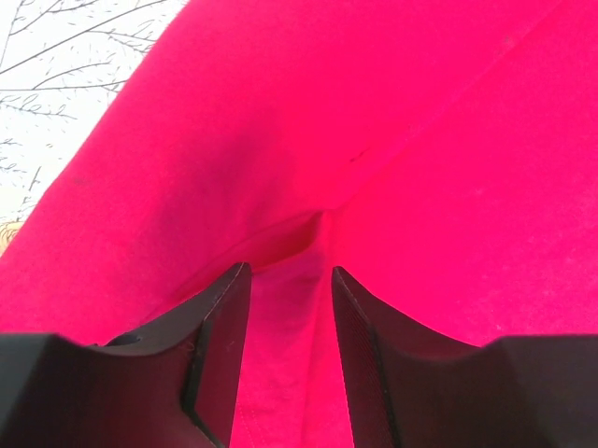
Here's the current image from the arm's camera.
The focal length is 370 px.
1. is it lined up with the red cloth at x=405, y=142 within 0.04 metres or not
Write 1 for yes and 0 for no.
0
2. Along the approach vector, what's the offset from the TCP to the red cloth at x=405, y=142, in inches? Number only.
1.4
